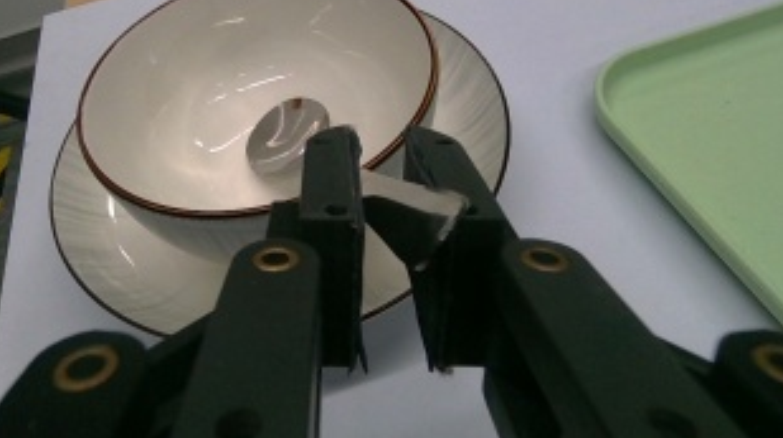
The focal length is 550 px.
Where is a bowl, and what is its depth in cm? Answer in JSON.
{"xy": [280, 39], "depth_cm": 21.3}
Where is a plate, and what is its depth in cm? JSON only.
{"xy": [140, 274], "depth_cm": 19.1}
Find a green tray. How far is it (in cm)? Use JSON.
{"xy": [731, 100], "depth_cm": 22.5}
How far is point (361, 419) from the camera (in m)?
0.17
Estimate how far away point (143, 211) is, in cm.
15.2
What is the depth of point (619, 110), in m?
0.23
